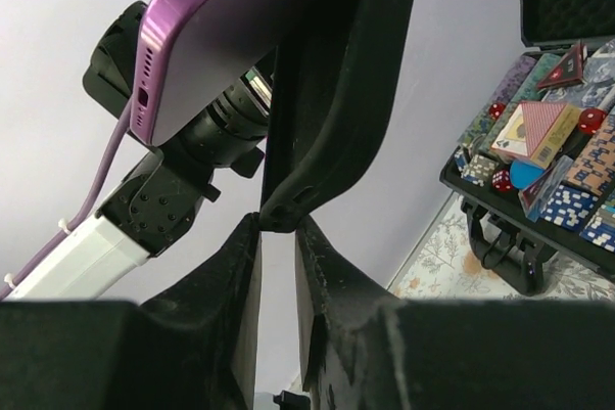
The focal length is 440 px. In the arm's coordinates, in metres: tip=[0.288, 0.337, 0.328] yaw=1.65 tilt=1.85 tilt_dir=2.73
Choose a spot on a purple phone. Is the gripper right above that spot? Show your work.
Purple phone: pixel (227, 6)
Where the gripper would land: right of the picture
Error right in the picture: about 0.051 m, ignoring height (the point only appears left of the landing spot because of the viewpoint)
Error up in the picture: about -0.023 m
Picture right, in the arm's axes = (cos(yaw), sin(yaw)) = (cos(1.65), sin(1.65)) = (-0.079, 0.997)
Picture up, in the arm's axes = (-sin(yaw), cos(yaw)) = (-0.997, -0.079)
Move = error right * picture right + error up * picture up = 0.051 * (-0.079, 0.997) + (-0.023) * (-0.997, -0.079) = (0.019, 0.053) m
Goal = tip + move = (0.288, 0.337) + (0.019, 0.053) = (0.307, 0.390) m
Length of the move = sqrt(0.019^2 + 0.053^2) = 0.056 m
Lined up (within 0.02 m)? 0.056 >= 0.02, so no
